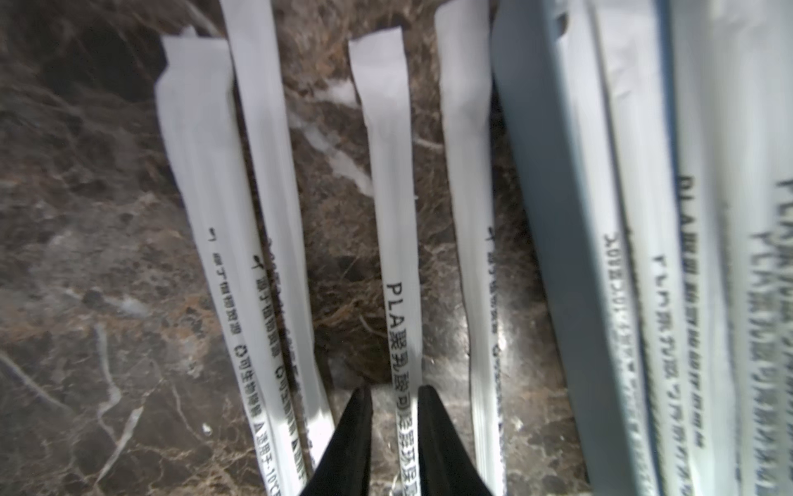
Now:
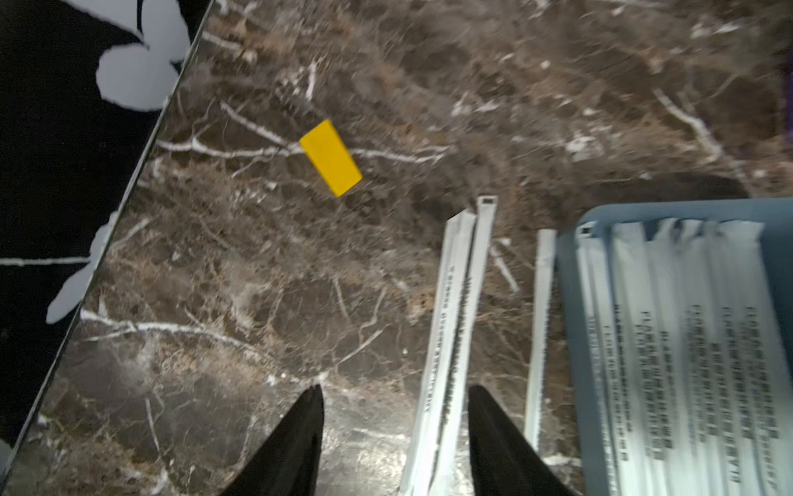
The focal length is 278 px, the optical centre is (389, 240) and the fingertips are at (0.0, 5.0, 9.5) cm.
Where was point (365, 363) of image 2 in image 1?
[143, 468]
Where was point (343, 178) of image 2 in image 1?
out of view
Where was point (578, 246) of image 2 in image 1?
[561, 25]
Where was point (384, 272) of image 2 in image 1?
[78, 290]
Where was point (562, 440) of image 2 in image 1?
[555, 476]
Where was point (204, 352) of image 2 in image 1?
out of view
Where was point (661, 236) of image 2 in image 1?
out of view
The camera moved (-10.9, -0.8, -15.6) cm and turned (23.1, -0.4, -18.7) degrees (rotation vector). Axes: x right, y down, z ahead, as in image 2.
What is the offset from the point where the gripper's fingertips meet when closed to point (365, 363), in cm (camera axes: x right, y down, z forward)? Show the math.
In image 1: (143, 468)
Lens distortion: small
Corrected for the turn = (143, 468) rotated by (-23.1, 0.4, 18.7) degrees = (-91, 583)
Parallax in x = -91 - 365 = -456 px
Pixels from centre = -91 - 389 = -480 px
Depth = (focal length × move right - pixels from centre × move ahead) / parallax = (278 × (-10.9) - (-480) × (-15.6)) / (-456) = (-3030.2 - 7488) / (-456) = -10518.2 / (-456) = 23.1 cm
Right of the camera ≈ -2.0 cm
Down from the camera ≈ 9.5 cm
Offset = (right, down, depth) - fingertips = (-2.0, 9.5, 23.1) - (0.0, 5.0, 9.5) = (-2.0, 4.5, 13.6) cm
Between the fingers? no
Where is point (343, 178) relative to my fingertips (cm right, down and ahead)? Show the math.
In image 1: out of view, so can't triangulate
Estimated depth ≈ 25.3 cm
Right of the camera ≈ -4.1 cm
Down from the camera ≈ -5.3 cm
Offset = (right, down, depth) - fingertips = (-4.1, -5.3, 25.3) - (0.0, 5.0, 9.5) = (-4.1, -10.3, 15.8) cm
Between the fingers? no
